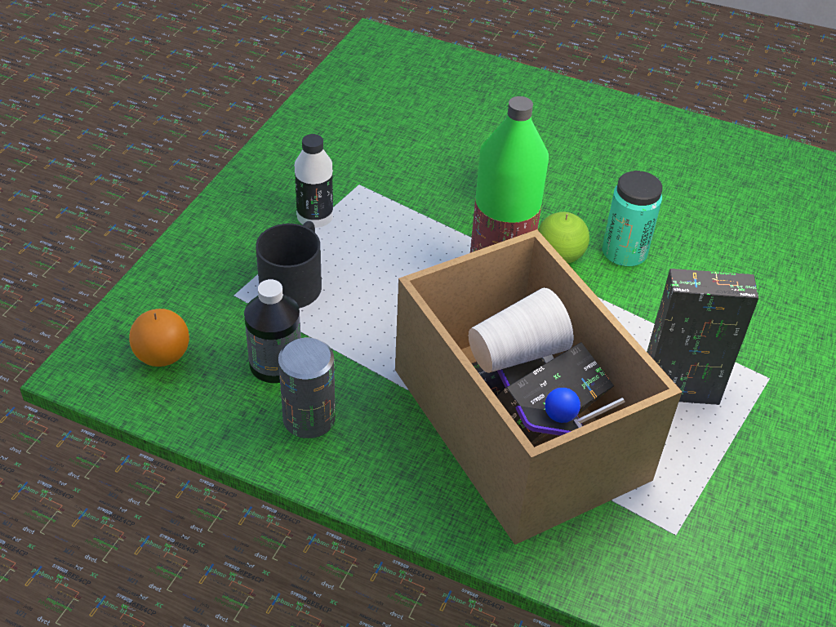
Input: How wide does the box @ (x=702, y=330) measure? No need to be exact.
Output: About 0.1 m across.
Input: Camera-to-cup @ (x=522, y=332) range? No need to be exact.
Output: Approximately 1.3 m.
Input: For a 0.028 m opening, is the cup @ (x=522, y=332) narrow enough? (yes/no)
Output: No.
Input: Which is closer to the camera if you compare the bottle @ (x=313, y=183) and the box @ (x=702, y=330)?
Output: That would be the box.
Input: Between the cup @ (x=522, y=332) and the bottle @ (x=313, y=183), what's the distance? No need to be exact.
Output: My estimate is 0.5 m.
